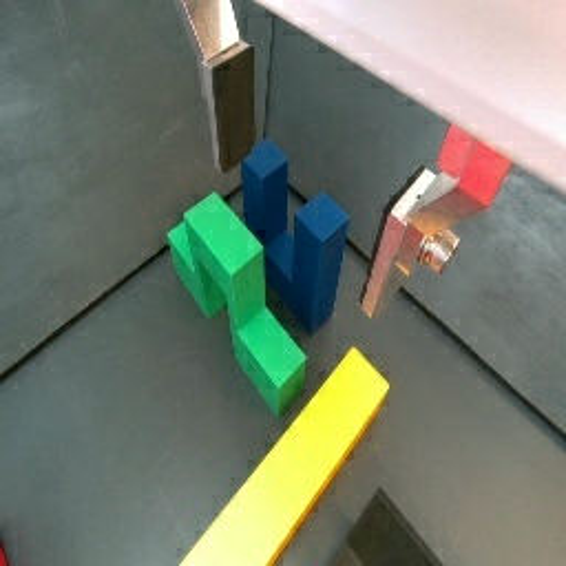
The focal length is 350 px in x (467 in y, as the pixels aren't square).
Q1. What's the z-distance of the green stepped block @ (222, 266) from the camera?
A1. I'd estimate 9.7 inches.

Q2. Depth reading at the surface at (266, 160)?
A2. Somewhere near 11.7 inches.

Q3. So how much further back is the surface at (507, 339) than the surface at (527, 538), then?
A3. It's 1.9 inches deeper.

Q4. What is the distance between the camera and the surface at (392, 394)?
A4. The depth is 12.1 inches.

